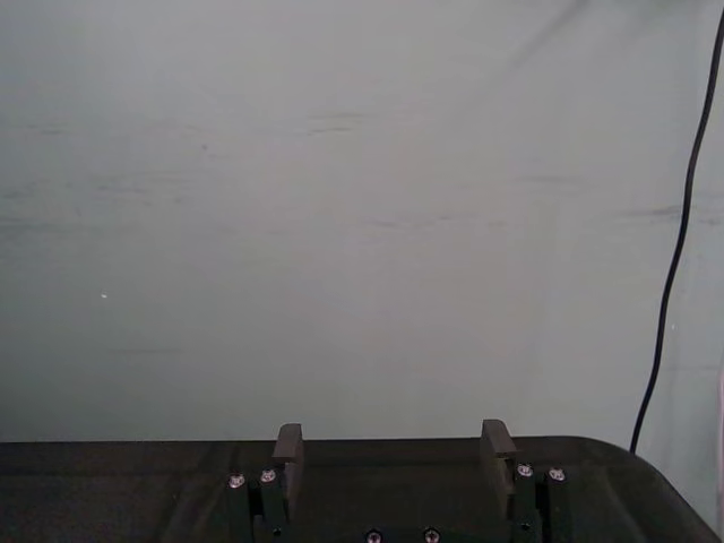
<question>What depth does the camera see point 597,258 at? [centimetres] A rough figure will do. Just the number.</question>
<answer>64</answer>
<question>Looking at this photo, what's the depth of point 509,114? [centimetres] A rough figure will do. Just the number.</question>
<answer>59</answer>
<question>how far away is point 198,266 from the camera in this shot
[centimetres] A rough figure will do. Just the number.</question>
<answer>65</answer>
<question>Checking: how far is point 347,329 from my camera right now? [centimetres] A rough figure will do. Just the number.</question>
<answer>67</answer>
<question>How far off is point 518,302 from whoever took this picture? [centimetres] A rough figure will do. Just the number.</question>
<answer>66</answer>
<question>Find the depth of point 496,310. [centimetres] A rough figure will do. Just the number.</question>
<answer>66</answer>
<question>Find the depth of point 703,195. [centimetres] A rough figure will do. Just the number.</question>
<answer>62</answer>
